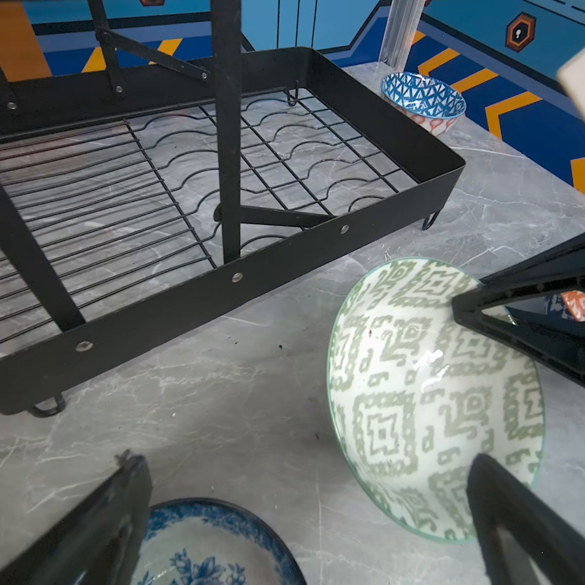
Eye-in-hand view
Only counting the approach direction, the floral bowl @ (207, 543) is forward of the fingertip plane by 3.4 cm.
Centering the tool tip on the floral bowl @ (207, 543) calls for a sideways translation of 5.2 cm left.
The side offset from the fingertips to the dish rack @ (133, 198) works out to 17.4 cm left.
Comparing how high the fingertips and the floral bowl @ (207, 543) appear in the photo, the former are higher.
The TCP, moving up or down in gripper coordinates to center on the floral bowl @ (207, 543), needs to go 9.7 cm down.
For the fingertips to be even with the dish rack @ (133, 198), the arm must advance 27.0 cm.
